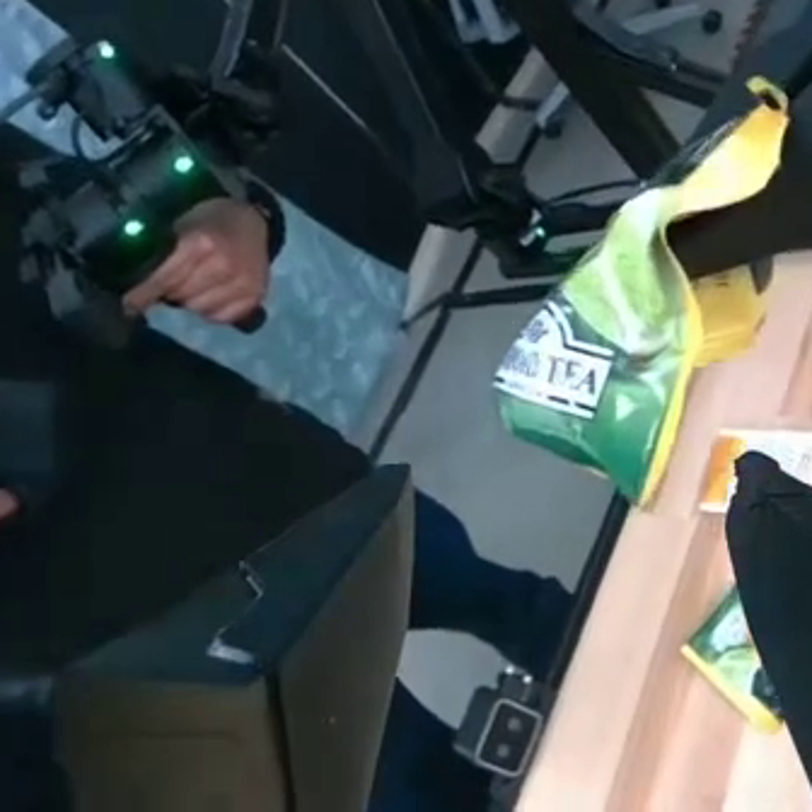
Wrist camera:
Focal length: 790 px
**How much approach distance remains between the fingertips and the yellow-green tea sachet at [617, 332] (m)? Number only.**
0.017

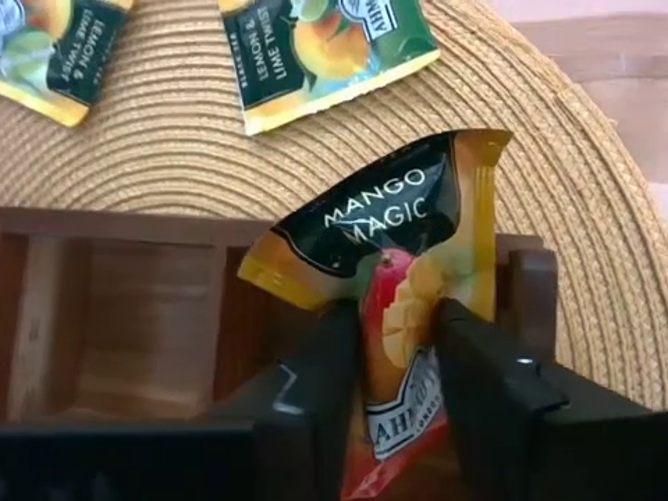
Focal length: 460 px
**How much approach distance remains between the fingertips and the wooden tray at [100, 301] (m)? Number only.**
0.058

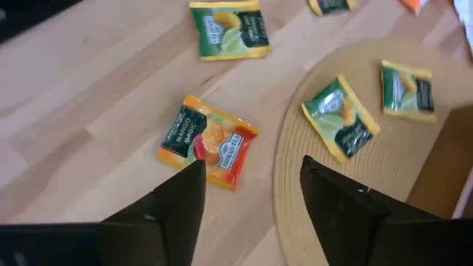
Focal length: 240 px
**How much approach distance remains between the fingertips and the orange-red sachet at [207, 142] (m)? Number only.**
0.105

